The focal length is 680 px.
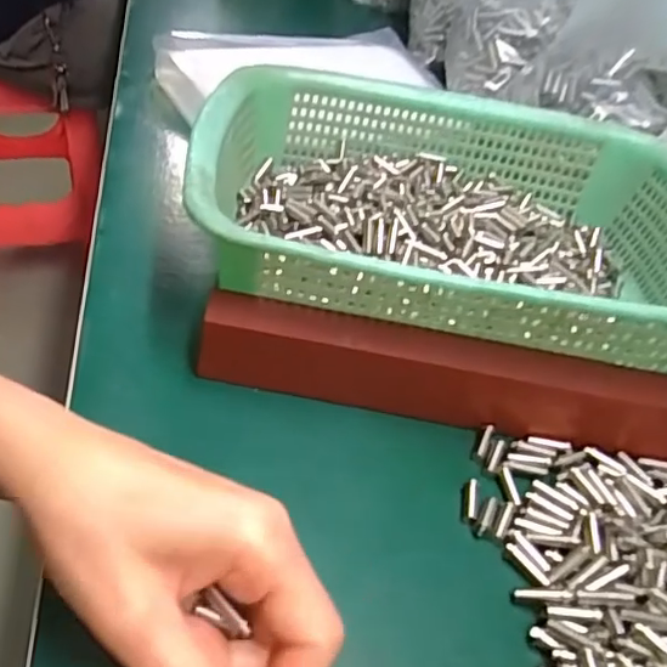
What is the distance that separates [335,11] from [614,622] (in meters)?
0.818

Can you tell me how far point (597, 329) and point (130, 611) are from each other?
250mm

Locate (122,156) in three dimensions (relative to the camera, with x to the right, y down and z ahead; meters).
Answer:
(-0.154, -0.126, 0.474)

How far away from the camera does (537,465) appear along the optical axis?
13.19 inches

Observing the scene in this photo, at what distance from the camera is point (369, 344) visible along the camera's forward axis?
0.320m

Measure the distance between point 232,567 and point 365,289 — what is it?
16.8 cm

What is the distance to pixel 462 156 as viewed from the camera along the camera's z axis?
1.608 feet

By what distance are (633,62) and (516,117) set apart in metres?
0.107

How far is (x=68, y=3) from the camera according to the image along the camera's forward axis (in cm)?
113.7

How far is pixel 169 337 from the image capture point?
1.157 feet

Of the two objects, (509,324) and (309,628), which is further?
(509,324)

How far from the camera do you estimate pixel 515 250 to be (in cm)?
41.9

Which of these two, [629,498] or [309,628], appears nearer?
[309,628]

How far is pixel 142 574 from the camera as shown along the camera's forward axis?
0.180m

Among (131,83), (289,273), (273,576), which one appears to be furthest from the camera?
(131,83)

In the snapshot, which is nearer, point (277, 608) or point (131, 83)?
point (277, 608)

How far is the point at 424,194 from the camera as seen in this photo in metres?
0.442

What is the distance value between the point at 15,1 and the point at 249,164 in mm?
905

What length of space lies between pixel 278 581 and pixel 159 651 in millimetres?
37

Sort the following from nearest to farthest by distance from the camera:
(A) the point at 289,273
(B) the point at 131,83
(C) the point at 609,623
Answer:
1. (C) the point at 609,623
2. (A) the point at 289,273
3. (B) the point at 131,83

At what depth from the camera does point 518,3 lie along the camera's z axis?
2.093ft

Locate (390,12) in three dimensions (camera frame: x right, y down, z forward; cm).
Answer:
(6.0, -37.9, 84.3)

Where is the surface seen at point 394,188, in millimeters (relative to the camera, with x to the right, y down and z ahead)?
(33, -86, 423)
